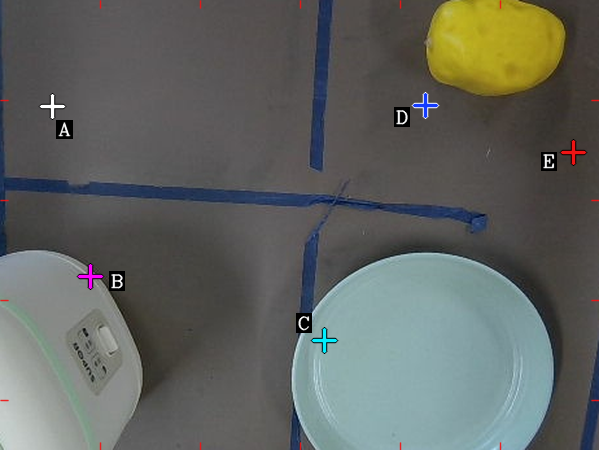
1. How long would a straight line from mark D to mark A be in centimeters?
~28.0 centimetres.
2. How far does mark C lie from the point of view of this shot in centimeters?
~46.1 centimetres.
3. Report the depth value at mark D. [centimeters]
~44.9 centimetres.
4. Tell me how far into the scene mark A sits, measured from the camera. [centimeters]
~45.4 centimetres.
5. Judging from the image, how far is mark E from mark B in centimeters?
~37.1 centimetres.
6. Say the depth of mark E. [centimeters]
~45.1 centimetres.
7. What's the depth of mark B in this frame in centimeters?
~43.9 centimetres.
